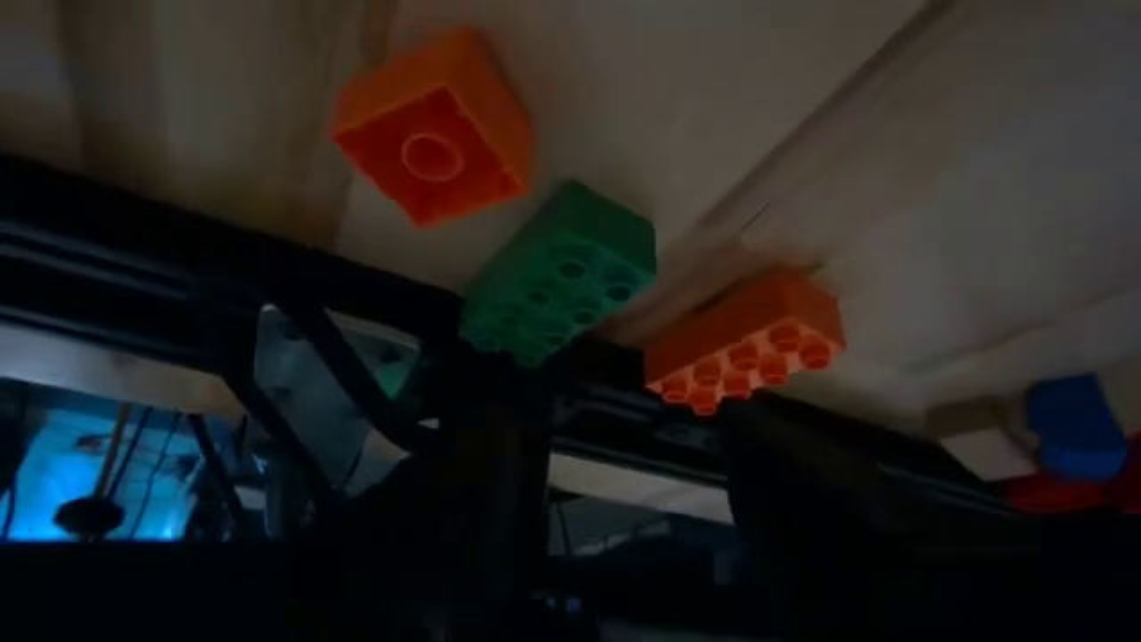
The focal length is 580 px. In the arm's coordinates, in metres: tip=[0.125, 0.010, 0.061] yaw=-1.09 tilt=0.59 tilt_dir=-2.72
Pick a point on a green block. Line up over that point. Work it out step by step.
Green block: at (573, 268)
Going straight down, the gripper lands at: (625, 170)
Offset right in the image ~ -0.013 m
Offset up in the image ~ -0.017 m
Image right, in the arm's axes = (cos(yaw), sin(yaw)) = (cos(-1.09), sin(-1.09)) = (0.462, -0.887)
Image up, in the arm's axes = (-sin(yaw), cos(yaw)) = (0.887, 0.462)
Move = offset right * image right + offset up * image up = -0.013 * (0.462, -0.887) + (-0.017) * (0.887, 0.462) = (-0.021, 0.004) m
Target = tip + move = (0.125, 0.010) + (-0.021, 0.004) = (0.104, 0.014) m
Distance to move = sqrt((-0.021)**2 + 0.004**2) = 0.021 m
Lined up already (within 0.02 m)? 0.021 >= 0.02, so no
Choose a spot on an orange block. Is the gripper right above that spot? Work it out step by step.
Orange block: at (434, 132)
Going straight down, the gripper lands at: (625, 170)
Offset right in the image ~ -0.041 m
Offset up in the image ~ 0.027 m
Image right, in the arm's axes = (cos(yaw), sin(yaw)) = (cos(-1.09), sin(-1.09)) = (0.462, -0.887)
Image up, in the arm's axes = (-sin(yaw), cos(yaw)) = (0.887, 0.462)
Move = offset right * image right + offset up * image up = -0.041 * (0.462, -0.887) + 0.027 * (0.887, 0.462) = (0.005, 0.049) m
Target = tip + move = (0.125, 0.010) + (0.005, 0.049) = (0.130, 0.059) m
Distance to move = sqrt(0.005**2 + 0.049**2) = 0.049 m
Lined up (within 0.02 m)? 0.049 >= 0.02, so no
